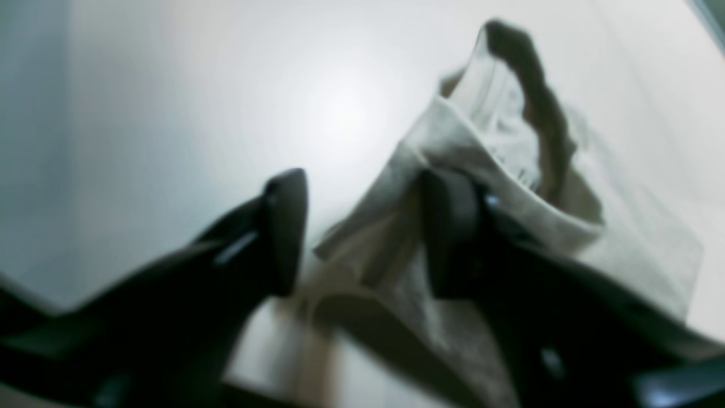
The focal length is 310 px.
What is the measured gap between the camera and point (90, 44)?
0.483 ft

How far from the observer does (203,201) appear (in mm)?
149

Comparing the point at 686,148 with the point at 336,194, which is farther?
the point at 686,148

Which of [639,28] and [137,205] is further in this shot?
[639,28]

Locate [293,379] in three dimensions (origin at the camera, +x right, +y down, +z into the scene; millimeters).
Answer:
(-36, 82, 145)

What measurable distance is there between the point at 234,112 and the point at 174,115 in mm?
29

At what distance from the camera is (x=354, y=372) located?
156 mm

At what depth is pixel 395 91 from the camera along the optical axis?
0.207 metres

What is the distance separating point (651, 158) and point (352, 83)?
30.9 cm

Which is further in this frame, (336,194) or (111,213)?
(336,194)

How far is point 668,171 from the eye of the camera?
1.005 feet

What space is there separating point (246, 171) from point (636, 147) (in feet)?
1.155

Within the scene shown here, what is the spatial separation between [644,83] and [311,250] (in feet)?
1.317

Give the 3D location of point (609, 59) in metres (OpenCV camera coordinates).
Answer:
(0.249, -0.152, 0.313)

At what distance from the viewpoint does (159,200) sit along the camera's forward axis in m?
0.143

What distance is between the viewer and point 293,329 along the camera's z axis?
15.1 centimetres

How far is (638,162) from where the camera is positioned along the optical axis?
0.953ft

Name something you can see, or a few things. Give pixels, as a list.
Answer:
- t-shirt [635, 250]
